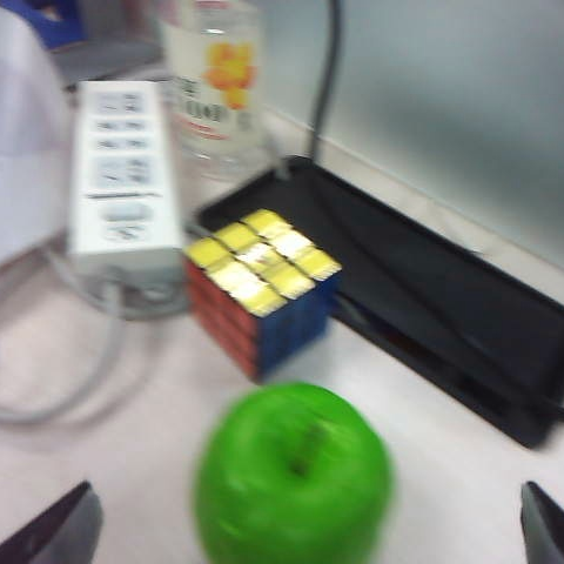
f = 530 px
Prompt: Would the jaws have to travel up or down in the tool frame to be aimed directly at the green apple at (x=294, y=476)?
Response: Down.

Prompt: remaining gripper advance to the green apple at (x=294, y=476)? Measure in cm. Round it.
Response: Approx. 7 cm.

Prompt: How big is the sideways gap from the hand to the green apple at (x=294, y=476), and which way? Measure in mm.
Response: 15 mm left.

